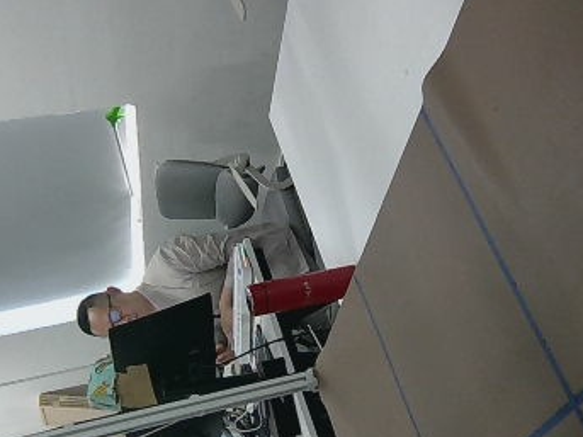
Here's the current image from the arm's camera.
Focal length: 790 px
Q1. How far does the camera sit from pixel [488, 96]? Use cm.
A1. approx. 82.8 cm

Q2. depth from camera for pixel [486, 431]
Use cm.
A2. approx. 95.2 cm

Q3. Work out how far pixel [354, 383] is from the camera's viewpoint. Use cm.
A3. approx. 138.8 cm

